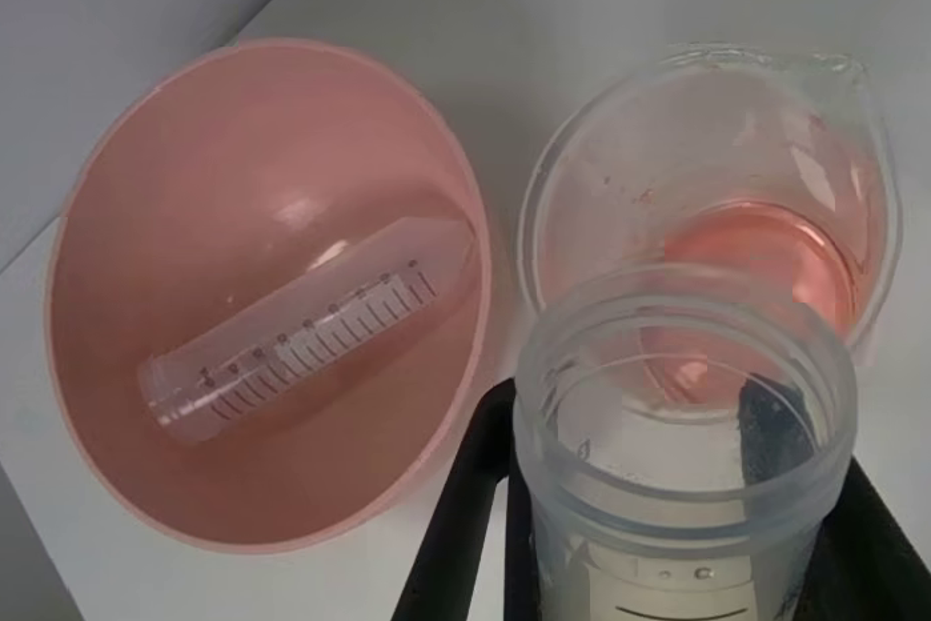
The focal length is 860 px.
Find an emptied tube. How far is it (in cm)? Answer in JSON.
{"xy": [299, 331], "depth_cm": 27.9}
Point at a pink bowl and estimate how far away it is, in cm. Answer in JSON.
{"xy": [125, 400], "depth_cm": 28.2}
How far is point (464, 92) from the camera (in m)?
0.316
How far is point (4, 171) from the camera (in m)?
0.332
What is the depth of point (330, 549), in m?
0.329
